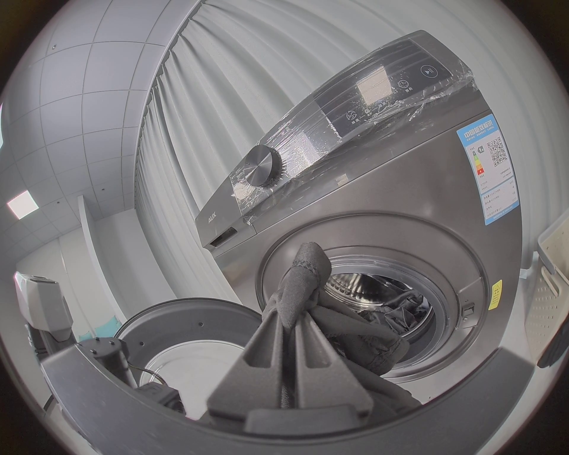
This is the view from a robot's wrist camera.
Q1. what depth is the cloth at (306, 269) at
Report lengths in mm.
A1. About 85 millimetres.

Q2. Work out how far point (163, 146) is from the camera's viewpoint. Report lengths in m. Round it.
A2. About 1.16 metres.

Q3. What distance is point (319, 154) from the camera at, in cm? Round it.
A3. About 16 centimetres.

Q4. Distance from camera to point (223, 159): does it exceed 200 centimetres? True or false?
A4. False.

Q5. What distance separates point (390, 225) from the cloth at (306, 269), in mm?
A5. About 139 millimetres.

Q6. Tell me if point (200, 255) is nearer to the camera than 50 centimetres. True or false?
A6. False.

